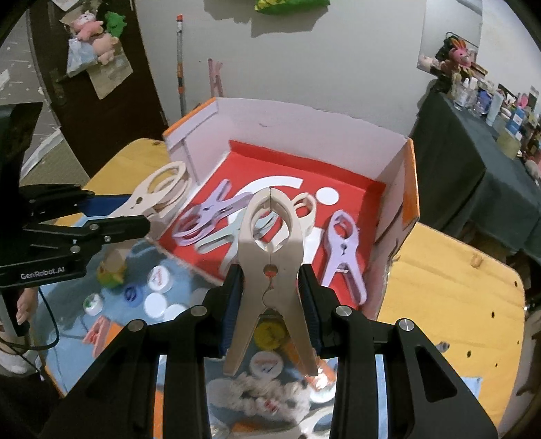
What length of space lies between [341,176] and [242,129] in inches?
6.52

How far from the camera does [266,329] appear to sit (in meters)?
0.183

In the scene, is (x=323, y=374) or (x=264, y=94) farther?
(x=264, y=94)

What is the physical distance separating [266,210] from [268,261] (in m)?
0.036

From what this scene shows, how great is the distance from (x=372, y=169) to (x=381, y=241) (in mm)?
100

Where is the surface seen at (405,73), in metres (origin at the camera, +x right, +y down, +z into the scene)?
(0.617, -0.660, 0.654)

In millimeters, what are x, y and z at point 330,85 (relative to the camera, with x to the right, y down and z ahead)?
(300, -668, 883)

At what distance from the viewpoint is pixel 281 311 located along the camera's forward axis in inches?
3.92

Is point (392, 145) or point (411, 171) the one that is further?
point (392, 145)

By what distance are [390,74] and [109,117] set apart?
167.8 centimetres

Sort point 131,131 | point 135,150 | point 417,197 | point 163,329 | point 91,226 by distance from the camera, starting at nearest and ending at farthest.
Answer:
point 163,329 < point 91,226 < point 417,197 < point 135,150 < point 131,131

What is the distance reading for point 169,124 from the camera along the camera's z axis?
5.074ft

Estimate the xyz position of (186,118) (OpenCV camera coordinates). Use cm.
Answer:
(-10.9, -13.0, 23.9)

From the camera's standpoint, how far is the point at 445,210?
45.7 cm

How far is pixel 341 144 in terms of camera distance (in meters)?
0.256

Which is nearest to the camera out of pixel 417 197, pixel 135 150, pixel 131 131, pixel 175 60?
pixel 417 197

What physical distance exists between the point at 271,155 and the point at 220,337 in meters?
0.289

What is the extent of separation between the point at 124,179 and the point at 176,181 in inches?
11.67

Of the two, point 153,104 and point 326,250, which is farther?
point 153,104

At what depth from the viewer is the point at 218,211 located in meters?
0.253

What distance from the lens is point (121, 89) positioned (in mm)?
1000

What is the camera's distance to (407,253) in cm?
23.8

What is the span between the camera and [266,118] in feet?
0.904
